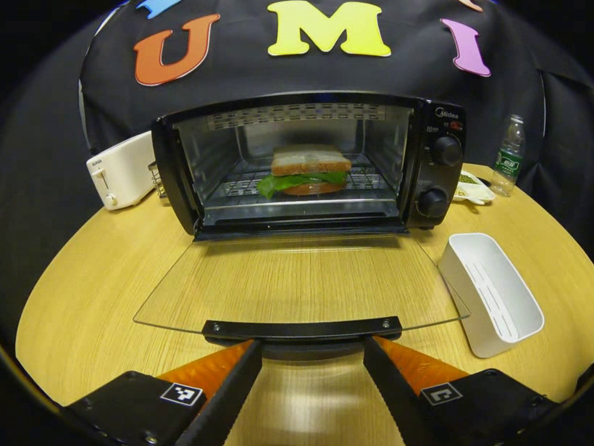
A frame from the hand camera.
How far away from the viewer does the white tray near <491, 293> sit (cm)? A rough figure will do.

18

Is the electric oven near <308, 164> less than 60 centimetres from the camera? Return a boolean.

true

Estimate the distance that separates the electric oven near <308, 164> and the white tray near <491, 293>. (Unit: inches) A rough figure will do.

12

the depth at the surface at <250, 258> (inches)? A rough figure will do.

11

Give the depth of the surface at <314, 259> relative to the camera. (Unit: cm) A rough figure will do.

28

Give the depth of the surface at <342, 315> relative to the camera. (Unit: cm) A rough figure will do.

21

